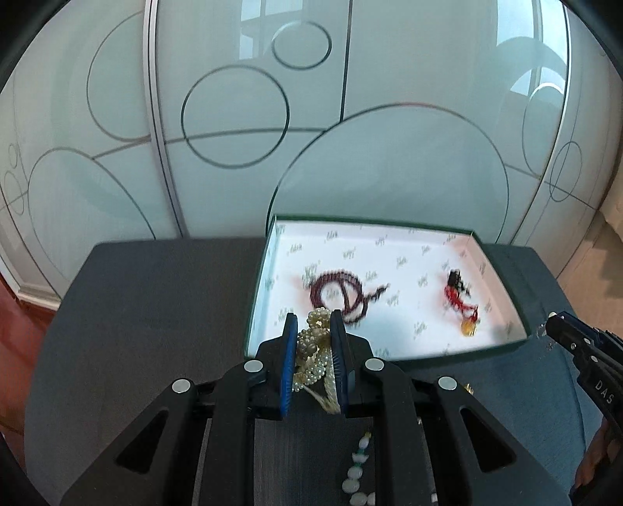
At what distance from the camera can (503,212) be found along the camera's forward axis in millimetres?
380

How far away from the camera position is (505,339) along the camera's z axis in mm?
225

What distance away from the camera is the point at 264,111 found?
0.259 meters

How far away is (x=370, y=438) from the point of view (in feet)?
0.519

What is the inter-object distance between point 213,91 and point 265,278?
253 millimetres

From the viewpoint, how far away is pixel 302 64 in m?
0.218

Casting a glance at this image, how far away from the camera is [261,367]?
0.241 ft

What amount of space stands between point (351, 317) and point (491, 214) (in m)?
0.383

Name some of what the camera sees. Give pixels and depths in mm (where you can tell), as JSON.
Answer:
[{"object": "pale bead bracelet", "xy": [358, 474]}, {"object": "gold pendant", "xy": [469, 326], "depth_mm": 235}, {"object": "bunched cream pearl necklace", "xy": [311, 350]}, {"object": "dark red bead strand", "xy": [338, 290]}, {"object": "dark table", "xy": [156, 311], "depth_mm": 238}, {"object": "green tray", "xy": [258, 304], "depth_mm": 240}]

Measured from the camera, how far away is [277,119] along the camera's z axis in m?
0.269

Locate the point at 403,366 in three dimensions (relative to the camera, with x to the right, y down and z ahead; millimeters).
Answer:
(83, 98, 194)

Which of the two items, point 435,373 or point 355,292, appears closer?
point 435,373

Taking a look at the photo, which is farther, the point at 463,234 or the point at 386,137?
the point at 463,234

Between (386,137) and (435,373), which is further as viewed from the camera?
(386,137)

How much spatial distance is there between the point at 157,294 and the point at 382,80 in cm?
40.0

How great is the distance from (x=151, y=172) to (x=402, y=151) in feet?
1.265

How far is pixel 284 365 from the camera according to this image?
0.253 feet

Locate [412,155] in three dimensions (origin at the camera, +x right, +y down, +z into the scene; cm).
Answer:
(14.6, -15.5, 30.9)
